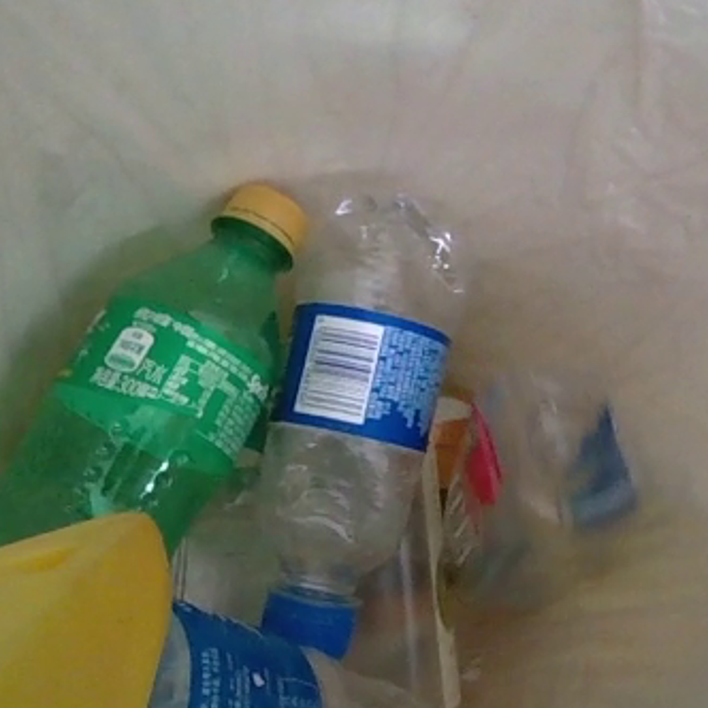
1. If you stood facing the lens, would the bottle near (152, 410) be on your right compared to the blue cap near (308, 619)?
yes
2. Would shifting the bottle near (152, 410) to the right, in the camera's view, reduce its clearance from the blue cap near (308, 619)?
yes
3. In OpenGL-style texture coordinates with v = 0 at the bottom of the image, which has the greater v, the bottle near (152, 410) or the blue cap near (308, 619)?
the bottle
